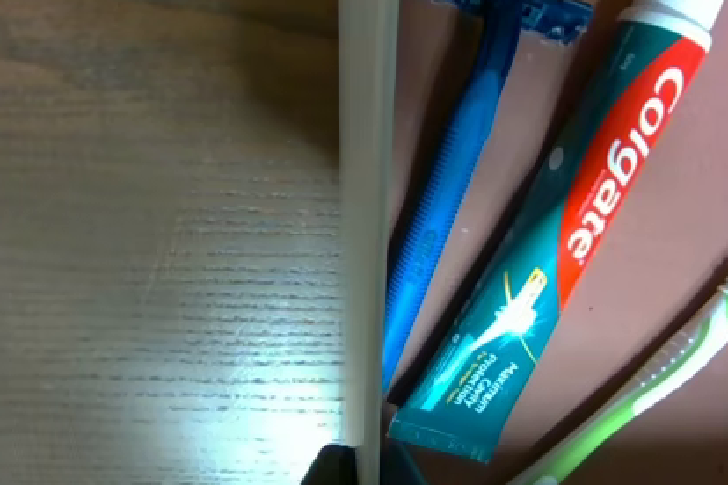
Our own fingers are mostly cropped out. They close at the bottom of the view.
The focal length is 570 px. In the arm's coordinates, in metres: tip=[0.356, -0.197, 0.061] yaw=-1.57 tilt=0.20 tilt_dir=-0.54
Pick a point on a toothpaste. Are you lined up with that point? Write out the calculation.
Toothpaste: pixel (556, 252)
Where the gripper would land: (322, 317)
Offset right in the image ~ 0.059 m
Offset up in the image ~ 0.024 m
Image right, in the arm's axes = (cos(yaw), sin(yaw)) = (cos(-1.57), sin(-1.57)) = (0.001, -1.000)
Image up, in the arm's axes = (-sin(yaw), cos(yaw)) = (1.000, 0.001)
Move = offset right * image right + offset up * image up = 0.059 * (0.001, -1.000) + 0.024 * (1.000, 0.001) = (0.024, -0.059) m
New position = tip + move = (0.356, -0.197) + (0.024, -0.059) = (0.380, -0.256) m
Distance to move = sqrt(0.024**2 + (-0.059)**2) = 0.064 m
Lined up (within 0.02 m)? 0.064 >= 0.02, so no
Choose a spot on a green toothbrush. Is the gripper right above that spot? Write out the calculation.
Green toothbrush: pixel (698, 340)
Where the gripper would land: (322, 317)
Offset right in the image ~ 0.112 m
Offset up in the image ~ -0.007 m
Image right, in the arm's axes = (cos(yaw), sin(yaw)) = (cos(-1.57), sin(-1.57)) = (0.001, -1.000)
Image up, in the arm's axes = (-sin(yaw), cos(yaw)) = (1.000, 0.001)
Move = offset right * image right + offset up * image up = 0.112 * (0.001, -1.000) + (-0.007) * (1.000, 0.001) = (-0.007, -0.112) m
New position = tip + move = (0.356, -0.197) + (-0.007, -0.112) = (0.349, -0.309) m
Distance to move = sqrt((-0.007)**2 + (-0.112)**2) = 0.112 m
Lined up (within 0.02 m)? 0.112 >= 0.02, so no
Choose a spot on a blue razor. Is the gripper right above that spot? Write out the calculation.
Blue razor: pixel (445, 215)
Where the gripper would land: (322, 317)
Offset right in the image ~ 0.031 m
Offset up in the image ~ 0.032 m
Image right, in the arm's axes = (cos(yaw), sin(yaw)) = (cos(-1.57), sin(-1.57)) = (0.001, -1.000)
Image up, in the arm's axes = (-sin(yaw), cos(yaw)) = (1.000, 0.001)
Move = offset right * image right + offset up * image up = 0.031 * (0.001, -1.000) + 0.032 * (1.000, 0.001) = (0.032, -0.031) m
New position = tip + move = (0.356, -0.197) + (0.032, -0.031) = (0.388, -0.228) m
Distance to move = sqrt(0.032**2 + (-0.031)**2) = 0.045 m
Lined up (within 0.02 m)? 0.045 >= 0.02, so no
